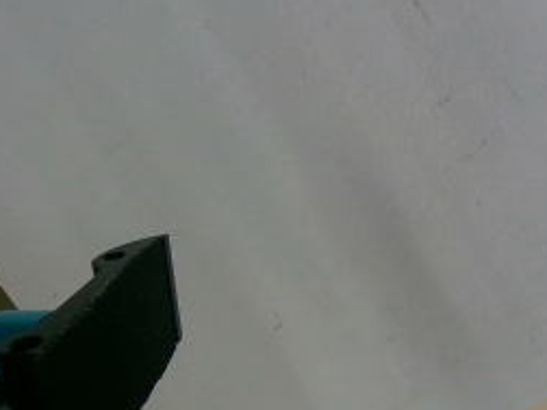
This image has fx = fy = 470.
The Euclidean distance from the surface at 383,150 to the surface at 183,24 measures 10.5 cm.
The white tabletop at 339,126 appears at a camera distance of 21.0 cm.
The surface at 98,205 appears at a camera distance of 23.1 cm.
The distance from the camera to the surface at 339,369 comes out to 21.5 cm.
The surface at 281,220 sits 21.7 cm from the camera.
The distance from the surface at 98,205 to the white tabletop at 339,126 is 11.7 cm.
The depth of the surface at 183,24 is 22.0 cm.
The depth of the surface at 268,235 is 21.8 cm.
